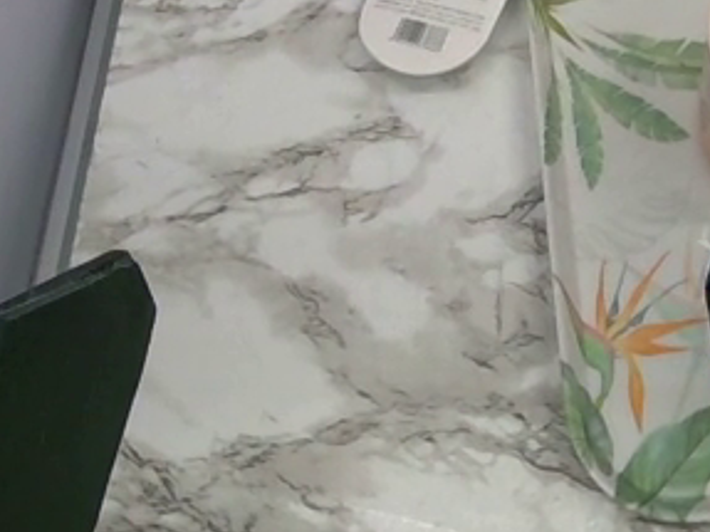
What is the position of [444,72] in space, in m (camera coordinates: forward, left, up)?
(0.474, -0.044, 0.096)

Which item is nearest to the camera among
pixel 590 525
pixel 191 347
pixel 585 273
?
pixel 590 525

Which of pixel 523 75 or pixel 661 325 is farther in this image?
pixel 523 75

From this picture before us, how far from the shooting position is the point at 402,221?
471 millimetres

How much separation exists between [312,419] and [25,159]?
21.1cm

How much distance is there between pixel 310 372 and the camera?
1.495ft

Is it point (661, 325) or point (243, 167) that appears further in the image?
point (243, 167)

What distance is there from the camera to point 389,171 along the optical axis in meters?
0.48

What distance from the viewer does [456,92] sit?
1.600 feet

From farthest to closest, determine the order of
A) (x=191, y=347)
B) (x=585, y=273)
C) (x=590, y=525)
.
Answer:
(x=191, y=347), (x=585, y=273), (x=590, y=525)

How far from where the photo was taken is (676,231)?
1.420ft

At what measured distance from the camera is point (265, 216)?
19.19 inches

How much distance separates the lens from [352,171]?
486 mm

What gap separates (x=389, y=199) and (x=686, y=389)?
165 millimetres

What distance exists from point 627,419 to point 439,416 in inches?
3.22

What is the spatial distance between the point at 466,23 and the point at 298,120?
10.0 cm

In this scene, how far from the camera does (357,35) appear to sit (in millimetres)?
512

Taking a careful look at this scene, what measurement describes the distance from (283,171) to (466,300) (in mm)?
116

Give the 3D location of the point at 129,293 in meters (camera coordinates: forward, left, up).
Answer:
(0.148, 0.032, -0.004)

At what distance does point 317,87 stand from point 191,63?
74 mm

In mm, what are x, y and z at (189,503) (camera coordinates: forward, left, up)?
(449, 71, -102)

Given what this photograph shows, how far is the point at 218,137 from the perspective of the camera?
20.05 inches

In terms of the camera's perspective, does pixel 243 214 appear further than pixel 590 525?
Yes
